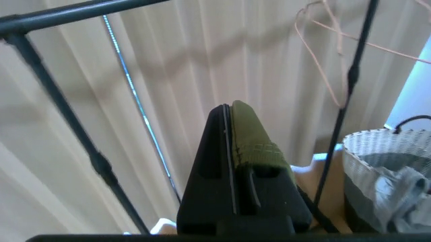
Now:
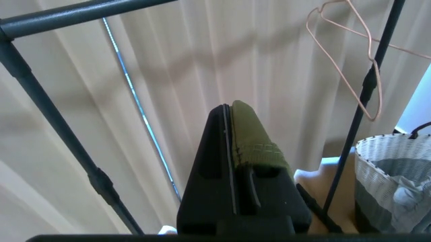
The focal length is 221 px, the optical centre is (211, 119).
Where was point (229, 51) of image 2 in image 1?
[222, 49]
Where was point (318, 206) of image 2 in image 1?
[309, 200]
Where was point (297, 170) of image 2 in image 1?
[290, 166]
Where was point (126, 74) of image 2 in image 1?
[125, 69]
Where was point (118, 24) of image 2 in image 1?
[118, 21]
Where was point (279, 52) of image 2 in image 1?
[269, 50]
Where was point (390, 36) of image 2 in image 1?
[367, 35]
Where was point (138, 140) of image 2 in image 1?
[136, 133]
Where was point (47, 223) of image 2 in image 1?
[48, 213]
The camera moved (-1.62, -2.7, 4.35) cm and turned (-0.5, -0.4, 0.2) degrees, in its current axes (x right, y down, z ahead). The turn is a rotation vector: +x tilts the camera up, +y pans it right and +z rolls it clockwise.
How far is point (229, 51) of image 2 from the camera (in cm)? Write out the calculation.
Match in image 1: (222, 49)
Lens distortion: small
With the camera's turn undone = (222, 49) rotated by (0.5, 0.4, -0.2) degrees = (223, 47)
Disparity in x = 223 - 229 = -6 px, too small to triangulate
Depth by eye ≈ 68.2 cm
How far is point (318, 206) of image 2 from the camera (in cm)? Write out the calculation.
Match in image 1: (309, 200)
Lens distortion: small
With the camera's turn undone = (309, 200) rotated by (0.5, 0.4, -0.2) degrees = (311, 198)
Disparity in y = 198 - 206 = -8 px, too small to triangulate
Depth by eye ≈ 109.9 cm
